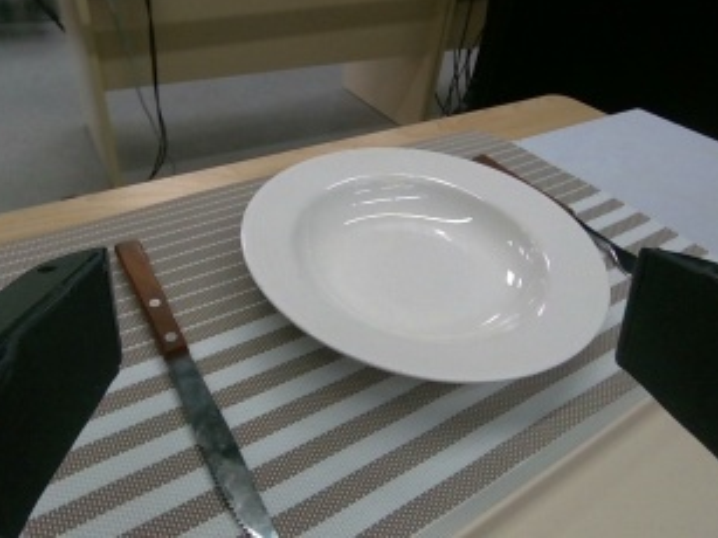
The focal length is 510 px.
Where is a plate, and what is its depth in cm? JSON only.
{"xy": [426, 258], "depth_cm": 33.4}
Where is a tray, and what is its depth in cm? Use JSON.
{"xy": [625, 492], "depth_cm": 22.0}
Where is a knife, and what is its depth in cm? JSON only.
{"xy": [185, 380], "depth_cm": 24.9}
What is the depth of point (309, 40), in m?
1.62
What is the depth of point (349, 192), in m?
0.36
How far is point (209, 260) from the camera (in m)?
0.33
